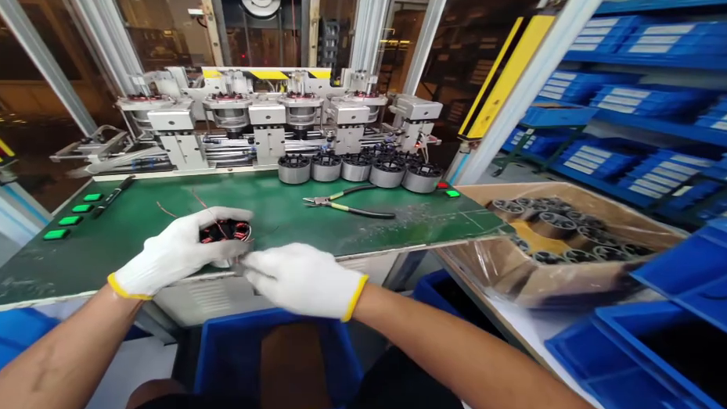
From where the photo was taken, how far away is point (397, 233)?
1.341 feet

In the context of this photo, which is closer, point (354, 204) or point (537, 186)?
point (354, 204)

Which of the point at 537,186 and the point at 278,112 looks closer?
the point at 278,112

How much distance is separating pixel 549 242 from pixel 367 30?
107.3cm

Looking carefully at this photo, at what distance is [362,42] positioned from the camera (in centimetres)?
87.9

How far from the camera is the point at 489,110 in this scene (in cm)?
48.2

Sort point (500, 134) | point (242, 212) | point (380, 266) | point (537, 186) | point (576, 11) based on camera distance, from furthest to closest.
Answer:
1. point (380, 266)
2. point (537, 186)
3. point (500, 134)
4. point (576, 11)
5. point (242, 212)

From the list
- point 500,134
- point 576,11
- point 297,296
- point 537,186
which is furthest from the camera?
point 537,186

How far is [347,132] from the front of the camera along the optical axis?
0.461m

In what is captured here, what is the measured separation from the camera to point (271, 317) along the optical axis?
898mm

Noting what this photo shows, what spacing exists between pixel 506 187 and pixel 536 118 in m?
1.852

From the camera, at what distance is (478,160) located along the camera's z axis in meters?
0.588

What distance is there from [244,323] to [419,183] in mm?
875

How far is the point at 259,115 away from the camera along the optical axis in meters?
0.363

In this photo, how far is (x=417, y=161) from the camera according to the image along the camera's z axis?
0.519 metres

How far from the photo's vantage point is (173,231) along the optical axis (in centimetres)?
24.3

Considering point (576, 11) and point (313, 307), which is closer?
point (313, 307)

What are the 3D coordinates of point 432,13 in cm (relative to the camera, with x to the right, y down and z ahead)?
(18.7, -67.4, 61.3)

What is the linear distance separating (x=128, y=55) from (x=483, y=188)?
1235mm

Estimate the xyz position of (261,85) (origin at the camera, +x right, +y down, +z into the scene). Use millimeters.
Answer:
(-273, -432, 575)

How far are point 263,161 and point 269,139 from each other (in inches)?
2.71

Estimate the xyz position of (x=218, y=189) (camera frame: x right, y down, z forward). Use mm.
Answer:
(-311, -40, 479)

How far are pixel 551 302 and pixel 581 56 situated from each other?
2.757m
